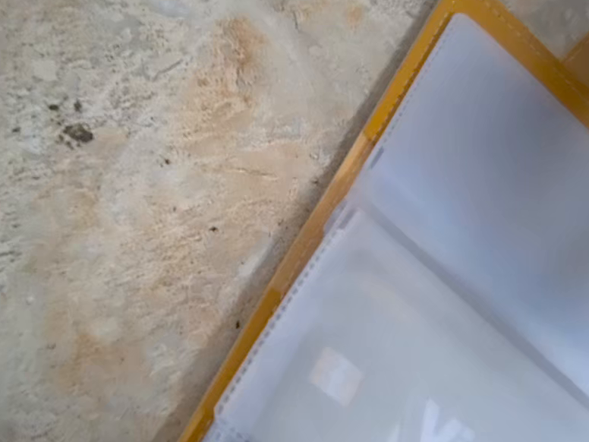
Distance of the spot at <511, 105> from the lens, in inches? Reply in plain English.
The camera sees the spot at <511, 105> at a depth of 5.7 inches.
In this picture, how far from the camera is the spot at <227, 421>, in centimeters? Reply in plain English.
From where the picture was taken, the spot at <227, 421> is about 10.1 centimeters away.
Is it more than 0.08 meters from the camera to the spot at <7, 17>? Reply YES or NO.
YES
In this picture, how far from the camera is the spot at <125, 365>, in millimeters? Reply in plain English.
From where the picture was taken, the spot at <125, 365> is about 106 millimeters away.
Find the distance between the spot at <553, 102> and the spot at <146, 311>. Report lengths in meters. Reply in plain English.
The spot at <146, 311> lies at a distance from the spot at <553, 102> of about 0.125 meters.
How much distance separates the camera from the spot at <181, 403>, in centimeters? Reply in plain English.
Relative to the camera, the spot at <181, 403> sits at a depth of 10.8 centimeters.
